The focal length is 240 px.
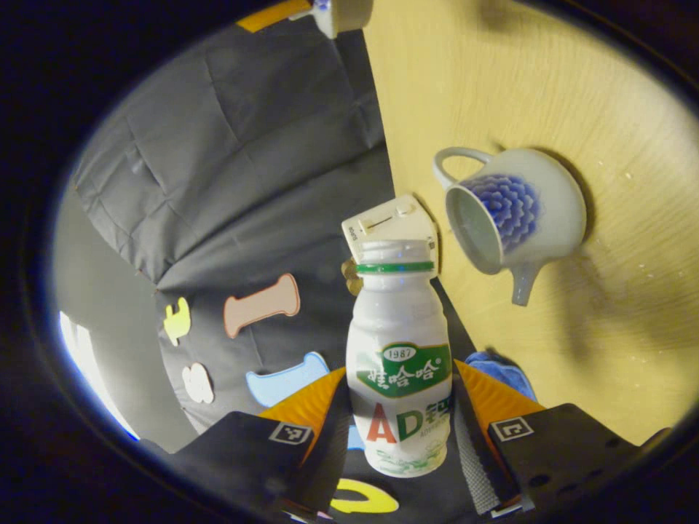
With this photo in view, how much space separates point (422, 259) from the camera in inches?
4.09

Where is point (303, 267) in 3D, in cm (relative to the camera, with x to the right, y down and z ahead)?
(-13.3, 1.8, 66.2)

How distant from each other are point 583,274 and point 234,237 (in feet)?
2.832

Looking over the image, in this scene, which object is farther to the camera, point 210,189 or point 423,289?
point 210,189

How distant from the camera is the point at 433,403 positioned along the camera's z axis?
3.50 inches

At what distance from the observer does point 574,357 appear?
156mm

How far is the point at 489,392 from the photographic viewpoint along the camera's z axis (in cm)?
8.1

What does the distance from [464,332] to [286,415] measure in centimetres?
51.9

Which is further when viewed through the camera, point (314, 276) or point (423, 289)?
point (314, 276)

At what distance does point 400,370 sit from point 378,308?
0.111ft

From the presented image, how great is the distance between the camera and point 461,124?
0.664 feet

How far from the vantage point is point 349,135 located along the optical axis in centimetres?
55.9

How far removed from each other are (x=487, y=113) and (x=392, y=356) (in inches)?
9.65

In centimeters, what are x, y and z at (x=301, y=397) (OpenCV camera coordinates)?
(-2.8, 7.7, 9.8)

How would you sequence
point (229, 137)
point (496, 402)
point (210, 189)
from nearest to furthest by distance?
point (496, 402)
point (229, 137)
point (210, 189)

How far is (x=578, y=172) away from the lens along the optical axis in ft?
0.302

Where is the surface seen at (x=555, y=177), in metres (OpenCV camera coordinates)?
(0.139, -0.070, 0.102)

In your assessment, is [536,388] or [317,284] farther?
[317,284]

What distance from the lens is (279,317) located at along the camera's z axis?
24.29 inches

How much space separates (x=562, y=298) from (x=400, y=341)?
0.224 meters

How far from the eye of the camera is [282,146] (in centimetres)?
56.8

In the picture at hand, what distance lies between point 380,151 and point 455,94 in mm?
473

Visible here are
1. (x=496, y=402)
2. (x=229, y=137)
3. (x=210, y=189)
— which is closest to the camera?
(x=496, y=402)
